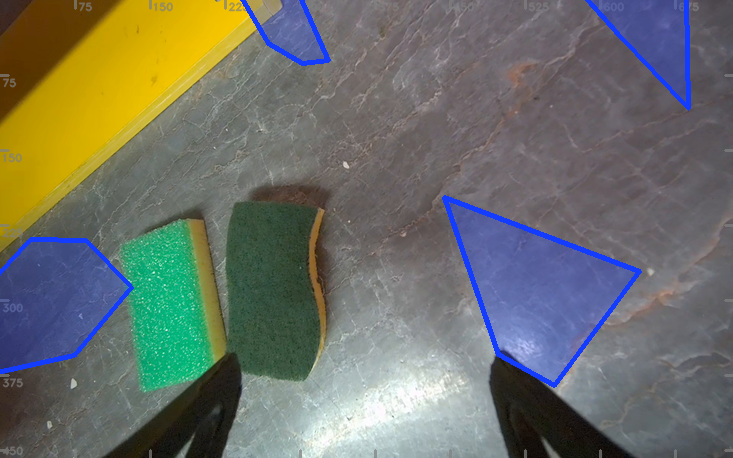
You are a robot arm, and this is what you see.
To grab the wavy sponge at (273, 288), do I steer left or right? left
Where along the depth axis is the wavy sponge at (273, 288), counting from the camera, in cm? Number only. 17.4
